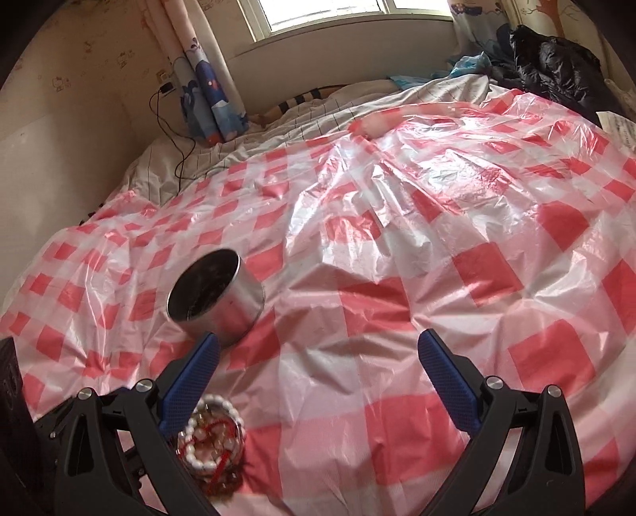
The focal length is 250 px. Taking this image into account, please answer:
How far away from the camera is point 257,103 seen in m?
0.889

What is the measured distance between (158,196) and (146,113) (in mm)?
635

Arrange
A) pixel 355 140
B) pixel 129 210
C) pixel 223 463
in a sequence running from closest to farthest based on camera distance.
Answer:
1. pixel 223 463
2. pixel 355 140
3. pixel 129 210

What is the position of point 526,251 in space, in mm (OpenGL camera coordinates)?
(193, 15, -168)

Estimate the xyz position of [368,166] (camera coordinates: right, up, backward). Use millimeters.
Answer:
(81, 164, -374)

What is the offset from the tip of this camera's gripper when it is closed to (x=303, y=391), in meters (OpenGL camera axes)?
(-0.012, -0.049, -0.024)

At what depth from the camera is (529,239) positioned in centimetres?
16.9

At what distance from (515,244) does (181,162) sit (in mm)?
980

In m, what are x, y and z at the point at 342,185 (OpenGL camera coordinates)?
(0.036, 0.125, -0.359)

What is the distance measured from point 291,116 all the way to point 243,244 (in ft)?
2.372

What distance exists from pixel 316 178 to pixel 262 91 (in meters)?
0.805

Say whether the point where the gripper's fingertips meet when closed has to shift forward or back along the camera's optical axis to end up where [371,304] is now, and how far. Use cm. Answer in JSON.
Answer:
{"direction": "forward", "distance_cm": 6.3}

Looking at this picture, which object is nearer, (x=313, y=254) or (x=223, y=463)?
(x=223, y=463)

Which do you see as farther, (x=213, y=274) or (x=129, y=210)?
(x=129, y=210)

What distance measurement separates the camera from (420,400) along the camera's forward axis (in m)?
0.118

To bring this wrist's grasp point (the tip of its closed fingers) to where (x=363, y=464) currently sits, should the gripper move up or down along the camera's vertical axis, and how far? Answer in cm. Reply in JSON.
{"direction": "down", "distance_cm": 6.7}

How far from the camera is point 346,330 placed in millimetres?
172

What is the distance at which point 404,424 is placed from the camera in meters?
0.108

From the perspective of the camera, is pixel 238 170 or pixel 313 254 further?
pixel 238 170

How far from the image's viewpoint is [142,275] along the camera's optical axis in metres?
0.357

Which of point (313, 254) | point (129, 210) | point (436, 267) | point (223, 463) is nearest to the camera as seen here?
point (223, 463)

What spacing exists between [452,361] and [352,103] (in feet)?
3.005

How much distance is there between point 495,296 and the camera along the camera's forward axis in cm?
16.0

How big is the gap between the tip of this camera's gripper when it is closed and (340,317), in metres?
0.053

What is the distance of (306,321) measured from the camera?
0.611 feet

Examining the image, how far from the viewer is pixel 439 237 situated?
0.218m

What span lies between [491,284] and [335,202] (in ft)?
0.724
